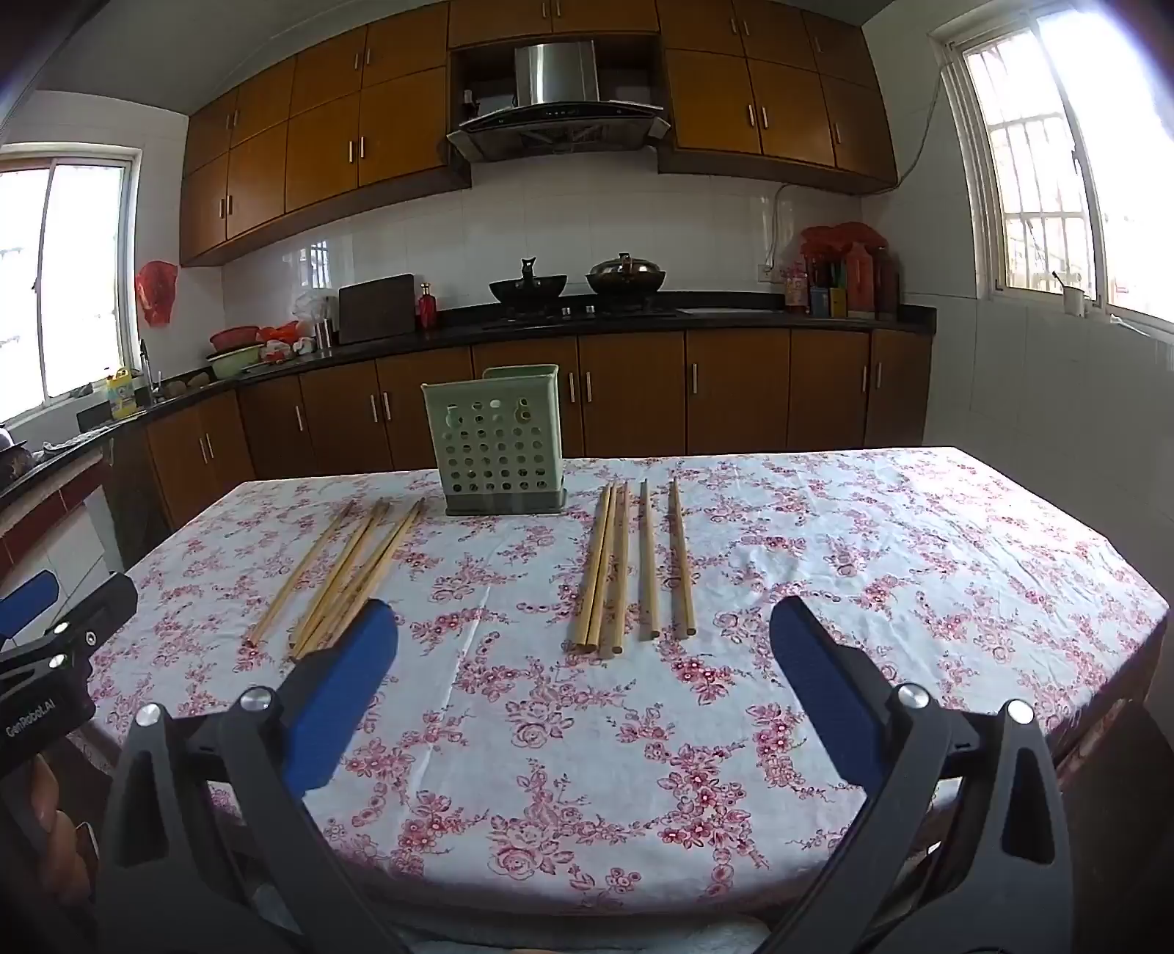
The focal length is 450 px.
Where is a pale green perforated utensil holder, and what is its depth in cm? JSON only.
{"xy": [495, 428], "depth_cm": 43.5}
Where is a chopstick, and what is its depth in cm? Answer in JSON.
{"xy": [291, 581], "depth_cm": 35.2}
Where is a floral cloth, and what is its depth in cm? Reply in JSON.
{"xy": [507, 773], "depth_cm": 19.2}
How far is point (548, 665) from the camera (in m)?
0.266
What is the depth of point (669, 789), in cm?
17.9
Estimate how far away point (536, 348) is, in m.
1.533
